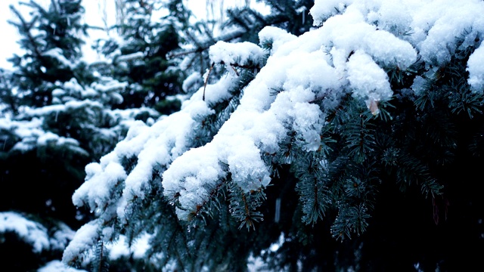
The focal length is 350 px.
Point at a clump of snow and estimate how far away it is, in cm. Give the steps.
Pixel: (236, 54)
Edge pixels: (209, 52), (263, 54)
Apparent size = sqrt((263 - 209)^2 + (54 - 52)^2) = 54 px
Real size ≈ 10.0 cm
Distance = focal length * real size / apparent size = 350 * 10.0 / 54 = 64.8 cm
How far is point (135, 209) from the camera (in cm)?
73.7
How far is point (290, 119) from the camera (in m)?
0.48
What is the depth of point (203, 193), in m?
0.48
